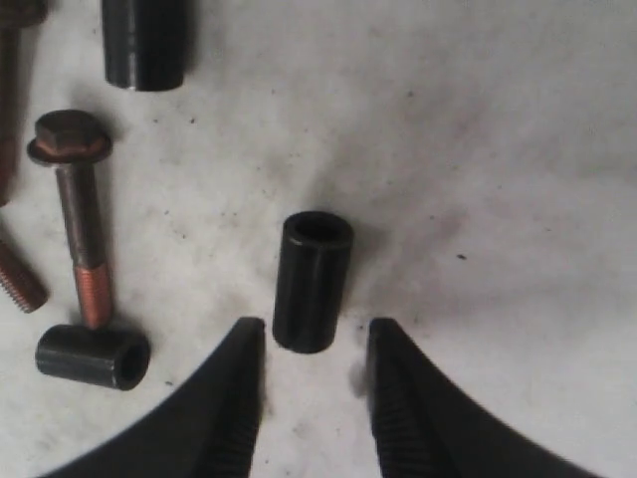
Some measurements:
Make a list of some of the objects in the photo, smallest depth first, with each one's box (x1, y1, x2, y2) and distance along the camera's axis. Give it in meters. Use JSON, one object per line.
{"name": "rusty metal bolt", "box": [28, 110, 113, 329], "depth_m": 0.127}
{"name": "rusty metal bolt", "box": [0, 241, 48, 314], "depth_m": 0.168}

